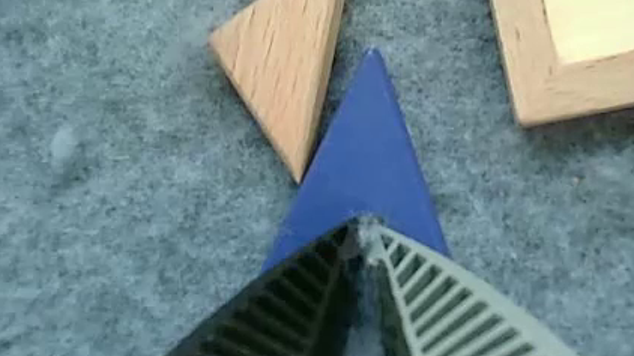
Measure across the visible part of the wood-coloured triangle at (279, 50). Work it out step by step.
Real span ≈ 2.4 cm
Endpoints: (211, 36), (332, 61)
Span in the image = √((332 - 211)² + (61 - 36)²) = 124 px
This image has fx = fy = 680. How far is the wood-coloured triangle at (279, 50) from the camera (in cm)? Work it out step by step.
Distance = focal length × real span / span in the image = 680 × 2.4 / 124 = 13.2 cm
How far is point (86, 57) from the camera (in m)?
0.146
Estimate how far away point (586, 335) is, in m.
0.130
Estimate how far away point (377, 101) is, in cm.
13.0
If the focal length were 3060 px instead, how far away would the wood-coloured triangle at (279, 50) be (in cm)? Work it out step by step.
Distance = focal length × real span / span in the image = 3060 × 2.4 / 124 = 59.2 cm
